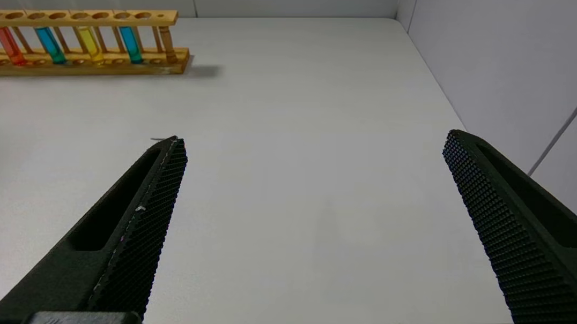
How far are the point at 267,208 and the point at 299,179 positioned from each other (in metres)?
0.059

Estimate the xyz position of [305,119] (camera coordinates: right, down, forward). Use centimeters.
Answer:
(2.4, -6.0, 48.7)

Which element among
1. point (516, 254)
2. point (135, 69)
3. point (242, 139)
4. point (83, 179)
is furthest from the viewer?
point (135, 69)

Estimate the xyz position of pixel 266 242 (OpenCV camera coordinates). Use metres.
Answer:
(-0.019, 0.071, 0.309)

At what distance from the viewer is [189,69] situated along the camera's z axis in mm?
582

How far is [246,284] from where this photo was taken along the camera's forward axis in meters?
0.269

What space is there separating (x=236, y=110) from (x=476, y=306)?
0.363 meters

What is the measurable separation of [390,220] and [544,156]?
0.176m

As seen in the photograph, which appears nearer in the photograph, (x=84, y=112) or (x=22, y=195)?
(x=22, y=195)

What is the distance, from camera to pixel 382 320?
0.268 metres

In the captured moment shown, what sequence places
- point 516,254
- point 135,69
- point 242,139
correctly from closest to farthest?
point 516,254 < point 242,139 < point 135,69

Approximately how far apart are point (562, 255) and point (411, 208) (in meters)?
0.307

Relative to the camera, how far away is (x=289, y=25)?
755 mm

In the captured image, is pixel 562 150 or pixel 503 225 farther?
pixel 562 150

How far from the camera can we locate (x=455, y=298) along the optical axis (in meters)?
0.290

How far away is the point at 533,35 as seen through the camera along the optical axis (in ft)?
1.236

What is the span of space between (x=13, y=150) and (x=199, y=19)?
50.2 centimetres

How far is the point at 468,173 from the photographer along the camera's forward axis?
11.0 cm

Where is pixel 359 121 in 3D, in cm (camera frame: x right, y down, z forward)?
(9.9, -5.7, 49.1)

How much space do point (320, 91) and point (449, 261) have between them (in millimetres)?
323

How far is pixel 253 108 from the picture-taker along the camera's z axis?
0.501 meters

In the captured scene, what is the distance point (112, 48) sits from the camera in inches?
23.90

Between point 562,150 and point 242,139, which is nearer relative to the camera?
point 562,150
